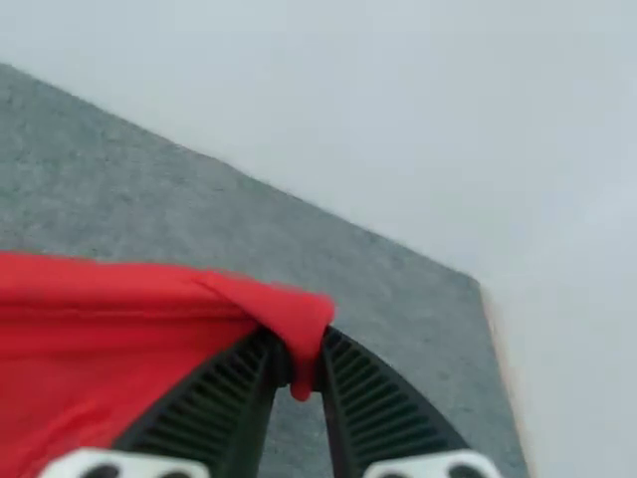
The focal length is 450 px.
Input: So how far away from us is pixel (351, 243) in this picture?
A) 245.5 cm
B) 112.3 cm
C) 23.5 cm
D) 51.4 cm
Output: D)
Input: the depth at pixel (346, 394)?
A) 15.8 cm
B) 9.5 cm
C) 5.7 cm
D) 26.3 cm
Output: B)
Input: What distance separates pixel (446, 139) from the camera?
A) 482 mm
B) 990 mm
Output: A)
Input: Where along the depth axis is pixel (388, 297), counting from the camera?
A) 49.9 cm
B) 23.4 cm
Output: A)
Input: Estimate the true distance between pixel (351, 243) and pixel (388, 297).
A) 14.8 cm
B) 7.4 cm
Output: B)
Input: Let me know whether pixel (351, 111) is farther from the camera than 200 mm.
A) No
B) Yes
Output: B)
